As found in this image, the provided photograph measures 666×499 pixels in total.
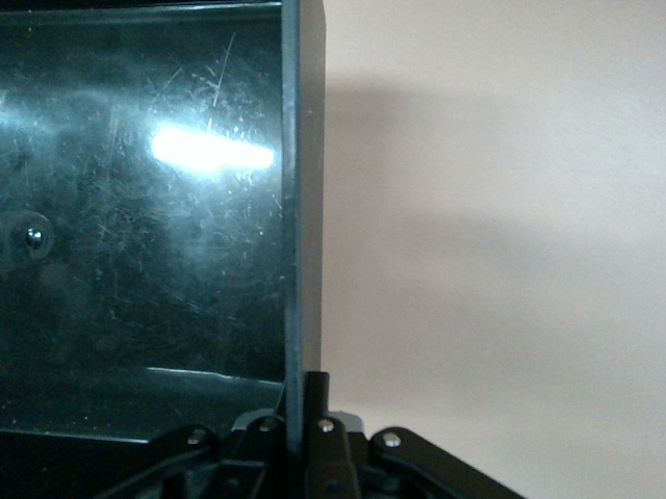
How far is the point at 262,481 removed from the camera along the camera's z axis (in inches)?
3.54

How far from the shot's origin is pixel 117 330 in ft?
0.705

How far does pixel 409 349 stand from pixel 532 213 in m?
0.151

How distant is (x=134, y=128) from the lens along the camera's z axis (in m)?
0.196

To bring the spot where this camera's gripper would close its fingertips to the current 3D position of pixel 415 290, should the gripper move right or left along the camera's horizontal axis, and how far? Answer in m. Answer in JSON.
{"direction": "right", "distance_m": 0.078}

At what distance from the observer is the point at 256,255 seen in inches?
7.99

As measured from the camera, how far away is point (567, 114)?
0.299 metres

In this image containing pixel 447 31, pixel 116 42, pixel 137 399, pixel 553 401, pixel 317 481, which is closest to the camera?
pixel 317 481

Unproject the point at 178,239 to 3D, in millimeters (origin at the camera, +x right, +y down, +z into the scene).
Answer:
(-80, -6, 204)

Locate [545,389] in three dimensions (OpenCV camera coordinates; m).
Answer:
(0.186, 0.123, 0.354)

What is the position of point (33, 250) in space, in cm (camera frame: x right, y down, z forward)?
(-16.0, -0.1, 21.1)

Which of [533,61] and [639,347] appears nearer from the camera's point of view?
[533,61]

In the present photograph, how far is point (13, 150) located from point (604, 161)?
38.4cm

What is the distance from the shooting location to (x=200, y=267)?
0.676ft

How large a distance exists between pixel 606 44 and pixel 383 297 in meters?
0.249

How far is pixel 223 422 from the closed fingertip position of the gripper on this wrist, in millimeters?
78

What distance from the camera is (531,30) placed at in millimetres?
286

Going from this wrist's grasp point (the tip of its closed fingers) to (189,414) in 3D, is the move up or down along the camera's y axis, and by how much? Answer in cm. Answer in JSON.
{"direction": "down", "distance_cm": 2.9}

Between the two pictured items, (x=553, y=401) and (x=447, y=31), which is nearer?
(x=447, y=31)

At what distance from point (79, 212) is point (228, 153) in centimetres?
8.5

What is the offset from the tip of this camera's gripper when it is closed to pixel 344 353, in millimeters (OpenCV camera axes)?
(19, 31, 190)

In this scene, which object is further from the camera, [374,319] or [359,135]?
[374,319]

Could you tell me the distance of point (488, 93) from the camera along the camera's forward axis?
0.297 metres

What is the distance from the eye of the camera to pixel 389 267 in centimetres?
33.3

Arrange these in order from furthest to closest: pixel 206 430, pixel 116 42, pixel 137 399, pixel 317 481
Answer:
pixel 137 399 → pixel 116 42 → pixel 206 430 → pixel 317 481

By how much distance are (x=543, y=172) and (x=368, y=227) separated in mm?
141

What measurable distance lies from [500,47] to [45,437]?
1.248ft
